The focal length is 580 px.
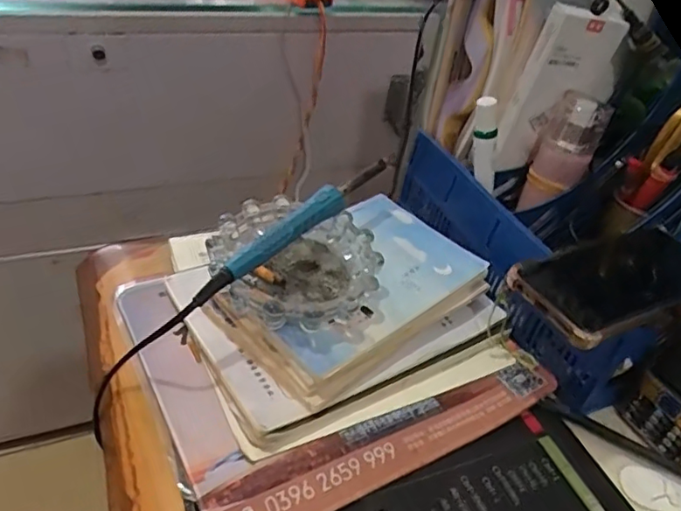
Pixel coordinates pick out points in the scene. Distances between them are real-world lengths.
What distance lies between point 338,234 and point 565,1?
269 millimetres

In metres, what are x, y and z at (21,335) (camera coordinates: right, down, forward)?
(-0.587, 0.147, 1.059)

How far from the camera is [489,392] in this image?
1.543 feet

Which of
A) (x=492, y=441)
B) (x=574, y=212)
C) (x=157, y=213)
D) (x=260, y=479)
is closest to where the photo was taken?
(x=260, y=479)

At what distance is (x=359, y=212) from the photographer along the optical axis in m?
0.555

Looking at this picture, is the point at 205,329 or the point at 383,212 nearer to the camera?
the point at 205,329

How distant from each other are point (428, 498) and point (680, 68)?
1.366ft

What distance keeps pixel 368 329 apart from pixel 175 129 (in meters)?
0.656

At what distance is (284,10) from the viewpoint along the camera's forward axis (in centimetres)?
85.3

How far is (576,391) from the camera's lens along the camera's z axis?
0.464 meters

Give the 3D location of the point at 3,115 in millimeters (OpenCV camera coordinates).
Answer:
(-473, -195, 807)

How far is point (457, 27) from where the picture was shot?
0.548 meters

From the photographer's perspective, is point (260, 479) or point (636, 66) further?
point (636, 66)

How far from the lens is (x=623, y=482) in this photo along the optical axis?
42.9 centimetres

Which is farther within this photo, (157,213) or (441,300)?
(157,213)

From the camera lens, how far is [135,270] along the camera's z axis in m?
0.534

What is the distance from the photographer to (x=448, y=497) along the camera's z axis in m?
0.401

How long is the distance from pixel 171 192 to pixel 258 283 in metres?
0.595

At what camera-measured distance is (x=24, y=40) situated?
72.1cm

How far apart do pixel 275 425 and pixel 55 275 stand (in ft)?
2.419

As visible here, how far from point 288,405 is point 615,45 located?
409mm

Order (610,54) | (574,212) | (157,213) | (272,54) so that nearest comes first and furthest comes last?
(610,54) < (574,212) < (272,54) < (157,213)

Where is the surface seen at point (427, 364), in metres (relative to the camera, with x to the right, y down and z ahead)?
(0.071, 0.089, 0.471)
